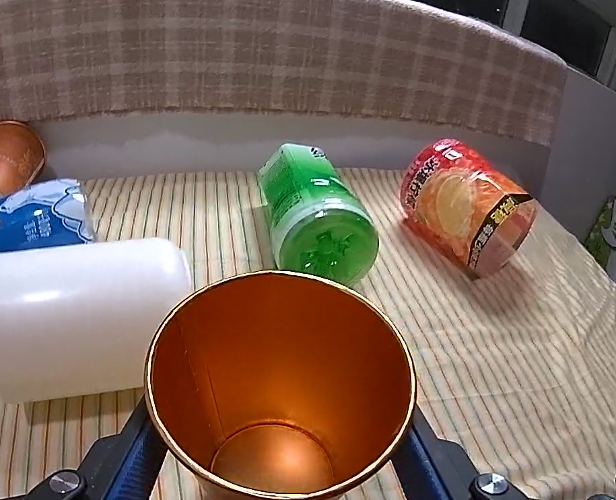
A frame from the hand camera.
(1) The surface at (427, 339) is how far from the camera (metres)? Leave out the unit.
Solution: 0.25
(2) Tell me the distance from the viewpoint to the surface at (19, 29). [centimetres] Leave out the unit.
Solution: 25
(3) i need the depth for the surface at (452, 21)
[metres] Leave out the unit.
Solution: 0.37
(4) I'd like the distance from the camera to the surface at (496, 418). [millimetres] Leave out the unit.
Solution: 211
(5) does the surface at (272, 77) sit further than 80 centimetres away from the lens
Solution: No
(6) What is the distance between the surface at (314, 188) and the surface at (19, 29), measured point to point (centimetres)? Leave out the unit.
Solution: 28
